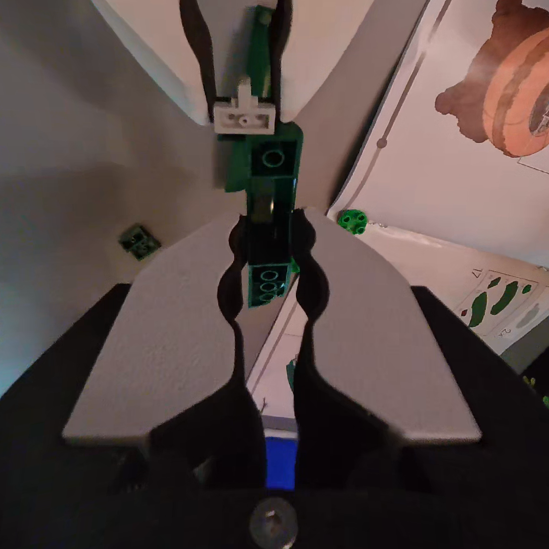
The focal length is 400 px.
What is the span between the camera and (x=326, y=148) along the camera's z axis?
0.633 ft

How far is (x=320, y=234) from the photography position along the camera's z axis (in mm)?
111

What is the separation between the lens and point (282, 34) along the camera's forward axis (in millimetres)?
83

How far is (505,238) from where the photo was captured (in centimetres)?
23.2

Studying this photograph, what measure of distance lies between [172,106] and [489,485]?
17.4 cm

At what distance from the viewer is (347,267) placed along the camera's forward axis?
99 mm

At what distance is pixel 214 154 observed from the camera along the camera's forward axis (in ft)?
0.626

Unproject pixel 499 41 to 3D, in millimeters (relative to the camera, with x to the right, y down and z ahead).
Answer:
(97, -101, 165)

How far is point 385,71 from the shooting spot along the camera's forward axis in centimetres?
17.1

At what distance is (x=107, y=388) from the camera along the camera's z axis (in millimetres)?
72

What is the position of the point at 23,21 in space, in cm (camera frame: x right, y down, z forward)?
(-9.8, -9.9, 15.0)

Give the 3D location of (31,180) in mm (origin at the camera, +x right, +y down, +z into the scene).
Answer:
(-118, -47, 193)

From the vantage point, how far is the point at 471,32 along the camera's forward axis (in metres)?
0.161
